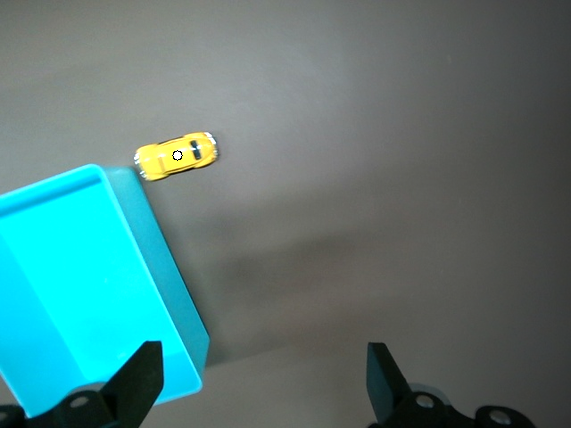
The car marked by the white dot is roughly 44 millimeters across.
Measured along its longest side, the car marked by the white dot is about 111 millimeters.
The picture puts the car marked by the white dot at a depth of 467 millimeters.
